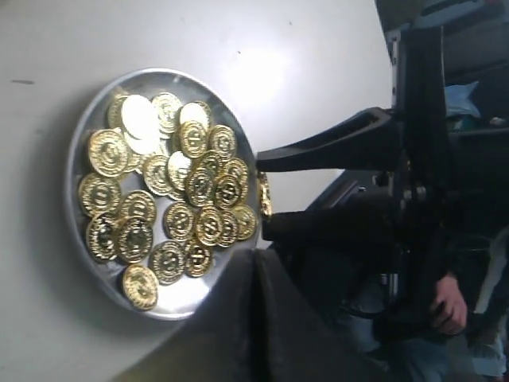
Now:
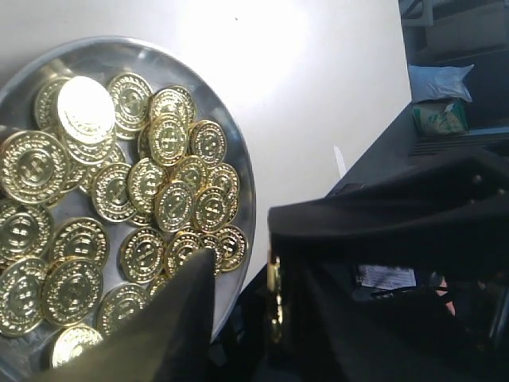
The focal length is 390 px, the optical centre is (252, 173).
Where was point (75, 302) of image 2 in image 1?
[136, 246]
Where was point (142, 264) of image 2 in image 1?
[179, 227]
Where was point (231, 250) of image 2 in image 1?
[244, 223]
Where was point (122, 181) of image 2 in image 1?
[163, 166]
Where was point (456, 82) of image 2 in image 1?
[463, 99]
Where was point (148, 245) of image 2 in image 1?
[182, 214]
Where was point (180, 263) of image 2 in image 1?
[206, 229]
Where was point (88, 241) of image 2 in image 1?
[143, 206]
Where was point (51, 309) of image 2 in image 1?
[121, 248]
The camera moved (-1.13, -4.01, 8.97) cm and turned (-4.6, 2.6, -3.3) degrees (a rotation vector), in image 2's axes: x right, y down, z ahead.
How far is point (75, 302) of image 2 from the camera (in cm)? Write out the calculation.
Match in image 1: (136, 246)
Lens distortion: small
Corrected for the turn = (136, 246) rotated by (4.6, -2.6, 3.3) degrees = (115, 208)
Parallax in y = 208 - 302 = -94 px
Pixels from centre = 208 - 173 = 35 px
Depth = (focal length * move down - pixels from centre * move ahead) / parallax = (390 * (-4.01) - 35 * 8.97) / (-94) = (-1563.9 - 313.95) / (-94) = -1877.85 / (-94) = 20.0 cm
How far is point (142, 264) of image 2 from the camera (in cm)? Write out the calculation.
Match in image 1: (179, 227)
Lens distortion: small
Corrected for the turn = (179, 227) rotated by (4.6, -2.6, 3.3) degrees = (159, 191)
Parallax in y = 191 - 264 = -73 px
Pixels from centre = 191 - 173 = 18 px
Depth = (focal length * move down - pixels from centre * move ahead) / parallax = (390 * (-4.01) - 18 * 8.97) / (-73) = (-1563.9 - 161.46) / (-73) = -1725.36 / (-73) = 23.6 cm
